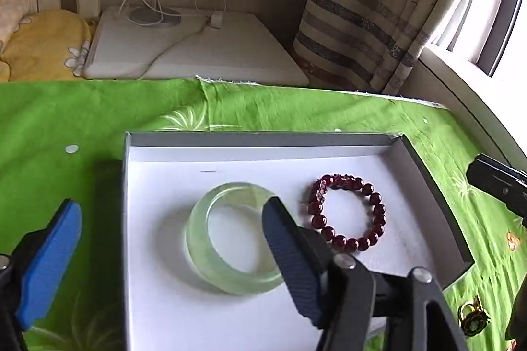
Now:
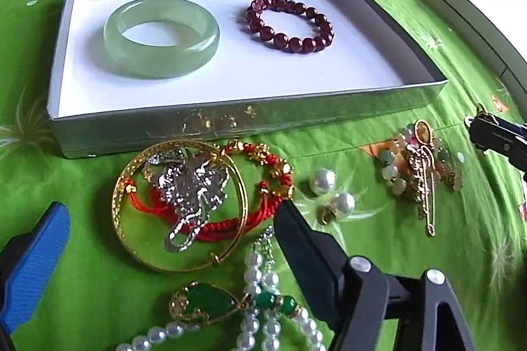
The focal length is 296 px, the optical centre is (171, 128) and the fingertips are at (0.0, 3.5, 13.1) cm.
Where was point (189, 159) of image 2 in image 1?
out of view
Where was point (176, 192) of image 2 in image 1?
out of view
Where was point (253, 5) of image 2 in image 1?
[317, 192]
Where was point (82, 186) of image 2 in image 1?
out of view
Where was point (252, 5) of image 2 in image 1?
[315, 192]
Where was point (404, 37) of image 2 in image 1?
[443, 208]
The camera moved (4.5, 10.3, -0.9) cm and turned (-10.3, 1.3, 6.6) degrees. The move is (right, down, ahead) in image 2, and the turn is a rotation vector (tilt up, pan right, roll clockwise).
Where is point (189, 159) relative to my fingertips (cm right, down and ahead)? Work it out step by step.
Match in image 1: out of view, so can't triangulate
Estimated depth ~ 13.7 cm
Right of the camera = (x - centre x) * depth / focal length = (189 - 171) * 13.7 / 296 = 0.8 cm
Down from the camera = (y - centre y) * depth / focal length = (159 - 128) * 13.7 / 296 = 1.4 cm
Offset = (right, down, depth) - fingertips = (0.8, 1.4, 13.7) - (0.0, 3.5, 13.1) = (0.8, -2.1, 0.6) cm
If I closed now, would that point be between the fingertips? maybe
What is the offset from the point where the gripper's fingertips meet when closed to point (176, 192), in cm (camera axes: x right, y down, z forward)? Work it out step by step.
Match in image 1: out of view, so can't triangulate
Estimated depth ~ 12.6 cm
Right of the camera = (x - centre x) * depth / focal length = (176 - 171) * 12.6 / 296 = 0.2 cm
Down from the camera = (y - centre y) * depth / focal length = (192 - 128) * 12.6 / 296 = 2.7 cm
Offset = (right, down, depth) - fingertips = (0.2, 2.7, 12.6) - (0.0, 3.5, 13.1) = (0.2, -0.8, -0.5) cm
If I closed now, would that point be between the fingertips? yes
